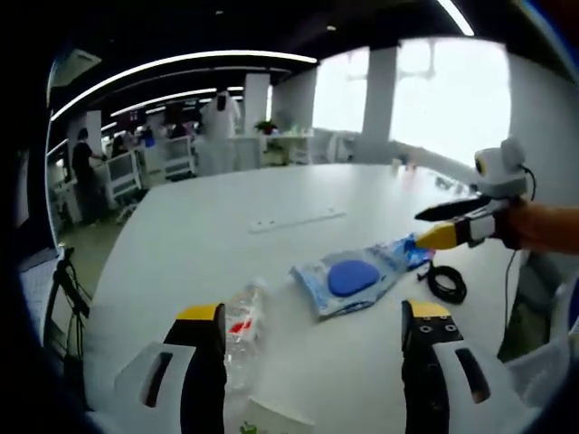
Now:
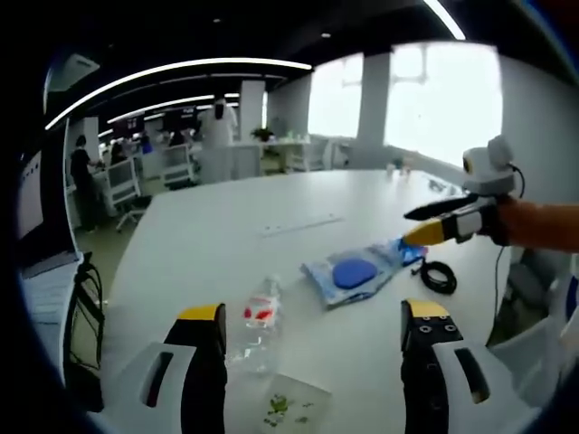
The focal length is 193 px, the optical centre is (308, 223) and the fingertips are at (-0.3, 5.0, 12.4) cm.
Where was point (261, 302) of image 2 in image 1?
[239, 312]
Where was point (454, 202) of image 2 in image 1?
[466, 205]
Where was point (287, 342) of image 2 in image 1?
[269, 358]
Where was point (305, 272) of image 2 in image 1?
[295, 277]
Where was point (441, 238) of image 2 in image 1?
[454, 243]
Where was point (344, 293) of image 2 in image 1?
[339, 301]
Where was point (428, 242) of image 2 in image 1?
[439, 247]
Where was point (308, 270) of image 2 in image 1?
[298, 274]
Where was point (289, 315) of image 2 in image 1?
[273, 326]
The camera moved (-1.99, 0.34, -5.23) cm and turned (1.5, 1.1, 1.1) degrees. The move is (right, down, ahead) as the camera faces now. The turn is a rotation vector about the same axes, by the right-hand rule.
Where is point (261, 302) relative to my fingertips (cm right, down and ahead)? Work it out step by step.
Match in image 1: (239, 312)
Lens distortion: too large to triangulate
Depth by eye ~ 26.3 cm
Right of the camera ~ -7.0 cm
Down from the camera ~ 11.7 cm
From the fingertips = (right, down, depth) - fingertips = (-7.0, 11.7, 26.3) - (-0.3, 5.0, 12.4) = (-6.7, 6.7, 13.9) cm
Between the fingers? no
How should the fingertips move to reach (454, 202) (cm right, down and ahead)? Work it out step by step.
Match in image 1: (466, 205)
Lens distortion: too large to triangulate
Depth by eye ~ 22.8 cm
Right of the camera ~ 22.0 cm
Down from the camera ~ -3.1 cm
From the fingertips = (right, down, depth) - fingertips = (22.0, -3.1, 22.8) - (-0.3, 5.0, 12.4) = (22.3, -8.1, 10.4) cm
Between the fingers? no
